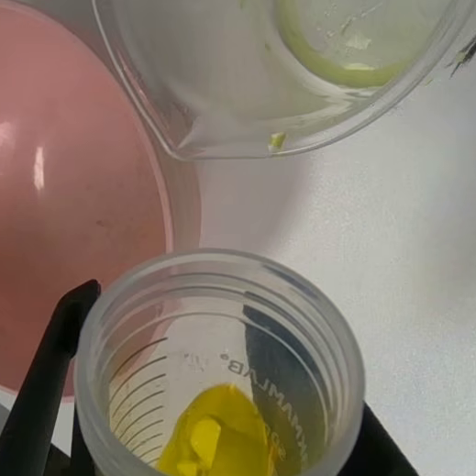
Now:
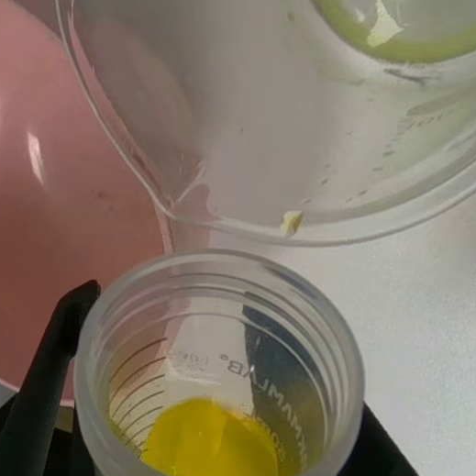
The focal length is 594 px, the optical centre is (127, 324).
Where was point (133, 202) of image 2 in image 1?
[129, 225]
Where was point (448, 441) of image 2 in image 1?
[426, 444]
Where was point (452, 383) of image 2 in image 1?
[424, 382]
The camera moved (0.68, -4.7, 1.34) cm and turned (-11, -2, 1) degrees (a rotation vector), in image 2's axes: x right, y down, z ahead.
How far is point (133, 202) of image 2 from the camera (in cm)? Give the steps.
Same point in image 1: (129, 225)
Lens distortion: small
With the camera's turn undone = (129, 225) rotated by (11, 2, -1) degrees = (148, 102)
Disparity in y = 102 − 202 = -100 px
Pixels from centre = 102 − 324 = -222 px
Depth = (focal length × move down − pixels from centre × move ahead) ÷ disparity = (594 × (-4.7) − (-222) × 1.34) ÷ (-100) = (-2791.8 − (-297.48)) ÷ (-100) = -2494.32 ÷ (-100) = 24.9 cm
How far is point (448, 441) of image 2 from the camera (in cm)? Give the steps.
Same point in image 1: (426, 444)
Lens distortion: small
With the camera's turn undone = (426, 444) rotated by (11, 2, -1) degrees = (447, 324)
Disparity in y = 324 − 441 = -117 px
Pixels from centre = 324 − 324 = 0 px
Depth = (focal length × move down − pixels from centre × move ahead) ÷ disparity = (594 × (-4.7) − 0 × 1.34) ÷ (-117) = (-2791.8 − 0) ÷ (-117) = -2791.8 ÷ (-117) = 23.9 cm
